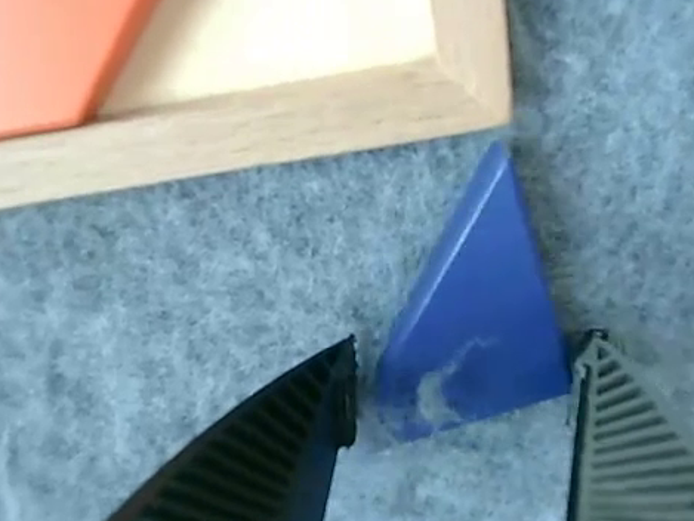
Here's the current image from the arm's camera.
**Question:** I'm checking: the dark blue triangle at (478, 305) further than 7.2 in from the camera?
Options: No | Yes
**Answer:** No

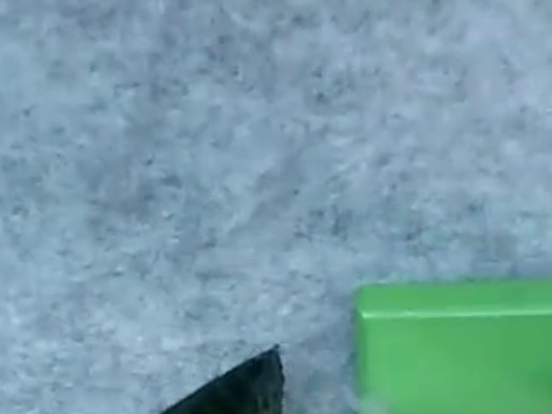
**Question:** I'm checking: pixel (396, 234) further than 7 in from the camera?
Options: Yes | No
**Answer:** No

